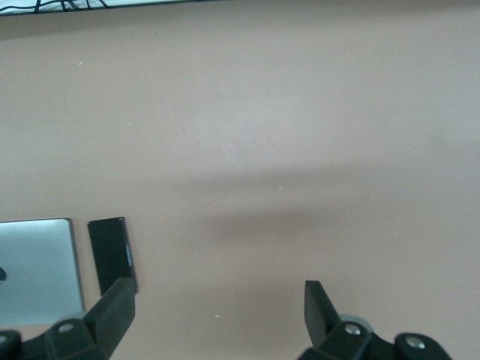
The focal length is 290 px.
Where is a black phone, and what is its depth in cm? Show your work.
Pixel: (109, 236)
Edges: (95, 260), (131, 253)
Size in the image = sqrt((131 - 95)^2 + (260 - 253)^2) = 37 px
Actual size ≈ 7.5 cm
Distance from the camera = focal length * actual size / size in the image = 290 * 7.5 / 37 = 58.8 cm
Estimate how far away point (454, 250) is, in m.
0.55
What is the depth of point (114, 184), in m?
0.55
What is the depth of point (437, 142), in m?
0.52
